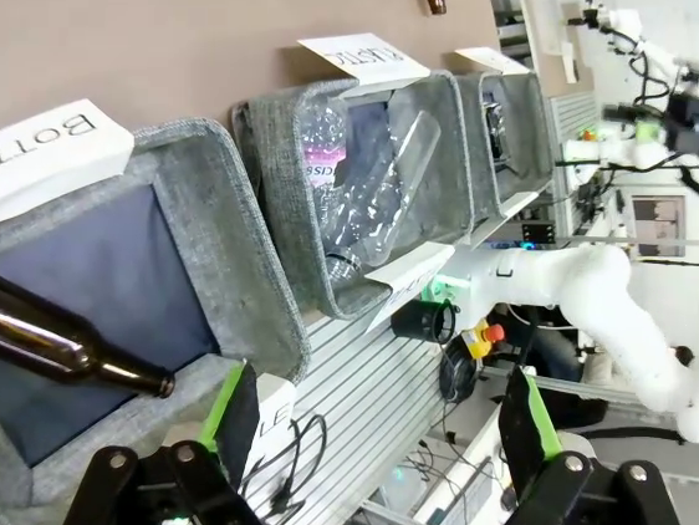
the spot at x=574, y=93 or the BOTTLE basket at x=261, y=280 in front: BOTTLE basket at x=261, y=280
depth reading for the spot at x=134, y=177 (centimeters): 34.9
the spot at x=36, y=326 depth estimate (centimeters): 26.7
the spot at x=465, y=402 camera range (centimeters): 100.5
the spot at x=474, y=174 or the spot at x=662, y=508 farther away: spot at x=474, y=174
